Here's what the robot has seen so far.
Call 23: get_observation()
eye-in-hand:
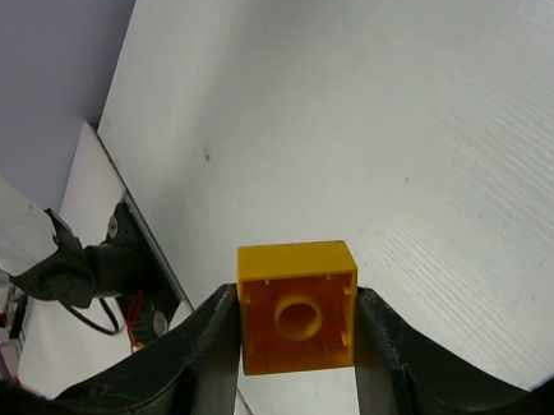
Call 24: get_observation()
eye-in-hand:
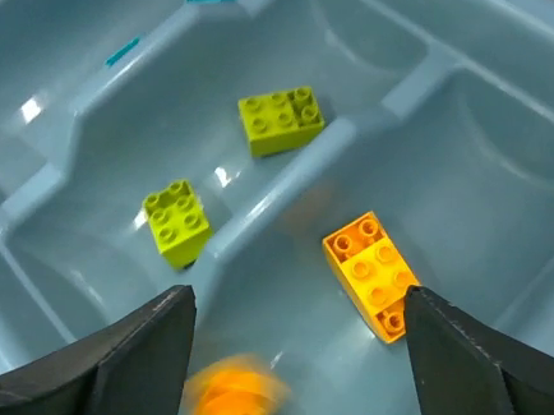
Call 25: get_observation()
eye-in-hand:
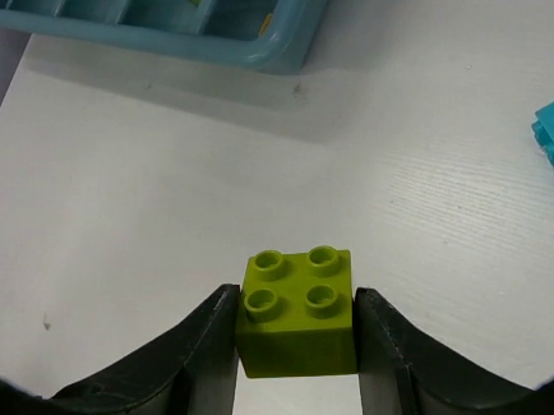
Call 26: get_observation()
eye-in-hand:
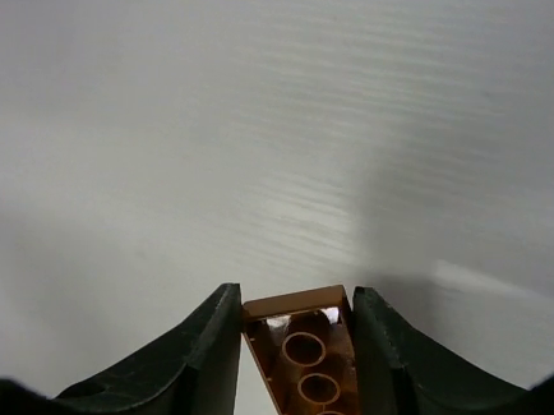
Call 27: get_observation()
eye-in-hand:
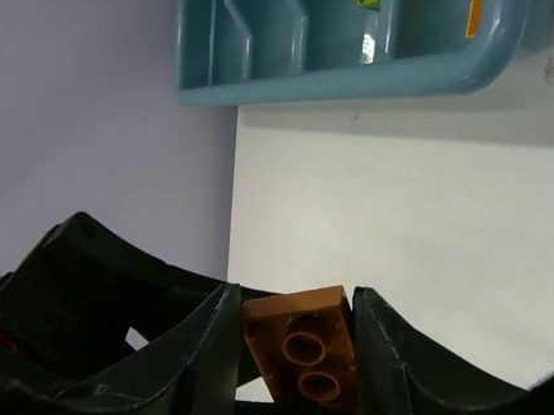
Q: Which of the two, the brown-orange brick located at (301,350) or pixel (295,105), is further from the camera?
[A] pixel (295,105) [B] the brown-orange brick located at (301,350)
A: [A]
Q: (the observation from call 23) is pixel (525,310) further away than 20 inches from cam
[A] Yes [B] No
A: [B]
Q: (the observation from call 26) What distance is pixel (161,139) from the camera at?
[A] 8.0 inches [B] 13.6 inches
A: [A]
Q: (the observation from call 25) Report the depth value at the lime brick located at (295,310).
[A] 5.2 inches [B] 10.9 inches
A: [A]
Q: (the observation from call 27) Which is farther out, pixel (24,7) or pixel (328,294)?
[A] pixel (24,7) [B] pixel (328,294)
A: [A]
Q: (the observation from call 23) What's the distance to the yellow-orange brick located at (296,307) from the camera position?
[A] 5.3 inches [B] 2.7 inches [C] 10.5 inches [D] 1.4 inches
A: [A]
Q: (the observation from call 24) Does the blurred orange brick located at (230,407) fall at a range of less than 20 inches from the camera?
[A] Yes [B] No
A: [A]
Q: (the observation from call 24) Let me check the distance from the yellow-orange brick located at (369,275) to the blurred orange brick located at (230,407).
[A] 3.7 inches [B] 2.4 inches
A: [A]
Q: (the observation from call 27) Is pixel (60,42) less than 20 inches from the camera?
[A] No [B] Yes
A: [A]
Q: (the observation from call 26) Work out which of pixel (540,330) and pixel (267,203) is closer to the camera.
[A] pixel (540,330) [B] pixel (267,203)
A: [A]
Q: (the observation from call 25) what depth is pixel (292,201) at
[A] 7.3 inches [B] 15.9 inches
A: [B]
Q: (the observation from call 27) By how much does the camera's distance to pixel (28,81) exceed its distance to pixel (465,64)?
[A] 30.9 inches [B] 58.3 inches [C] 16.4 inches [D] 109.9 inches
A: [C]
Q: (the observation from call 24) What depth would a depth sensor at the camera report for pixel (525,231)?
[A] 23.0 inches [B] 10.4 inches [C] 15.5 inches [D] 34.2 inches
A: [B]
